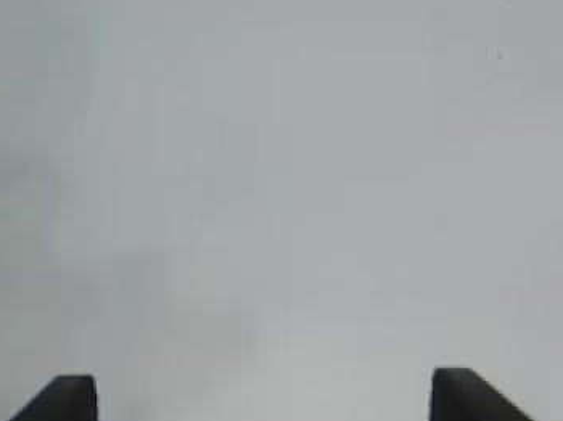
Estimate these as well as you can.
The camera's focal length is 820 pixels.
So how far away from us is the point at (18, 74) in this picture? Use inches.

about 18.7in

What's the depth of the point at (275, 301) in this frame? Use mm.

about 378mm

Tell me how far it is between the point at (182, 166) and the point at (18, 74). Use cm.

about 12.3cm

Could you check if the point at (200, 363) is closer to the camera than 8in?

no

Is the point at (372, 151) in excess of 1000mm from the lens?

no

